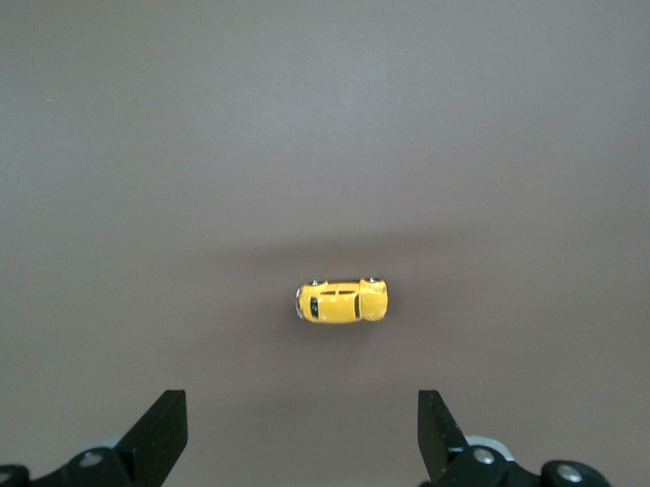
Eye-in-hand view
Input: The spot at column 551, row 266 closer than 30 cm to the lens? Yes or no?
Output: no
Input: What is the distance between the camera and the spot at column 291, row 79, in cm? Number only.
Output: 43.0
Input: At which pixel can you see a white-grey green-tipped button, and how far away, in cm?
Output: no white-grey green-tipped button in view
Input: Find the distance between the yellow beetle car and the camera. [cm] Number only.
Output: 45.1
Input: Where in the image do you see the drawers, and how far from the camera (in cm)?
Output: not visible
